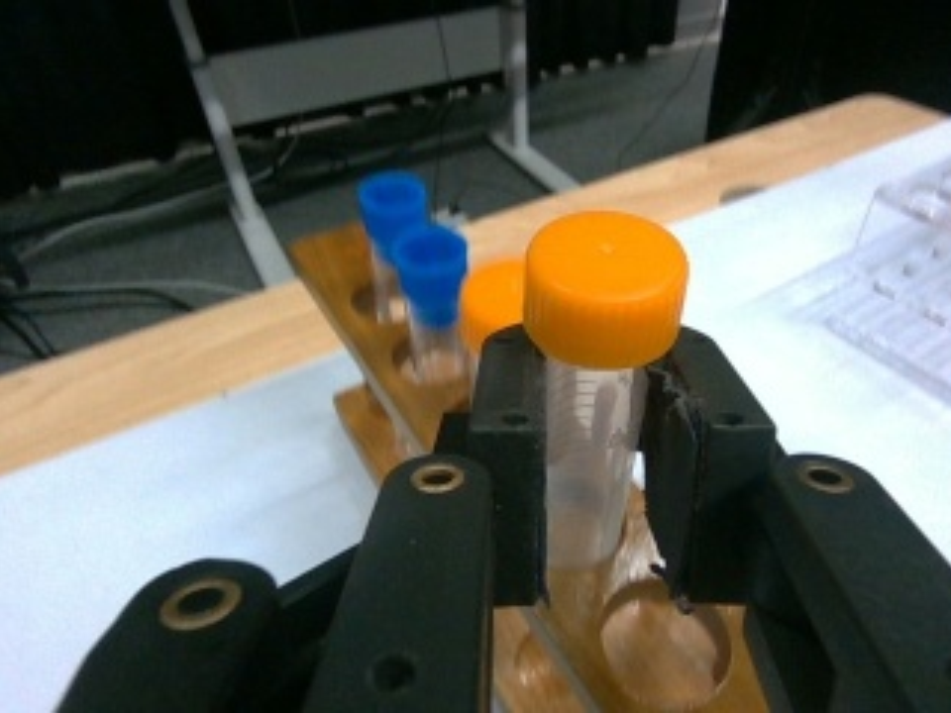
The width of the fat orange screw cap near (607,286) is 1.8 cm.
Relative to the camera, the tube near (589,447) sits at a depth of 8.7 cm.
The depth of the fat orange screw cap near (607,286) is 6.9 cm.
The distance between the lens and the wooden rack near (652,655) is 11.3 cm.
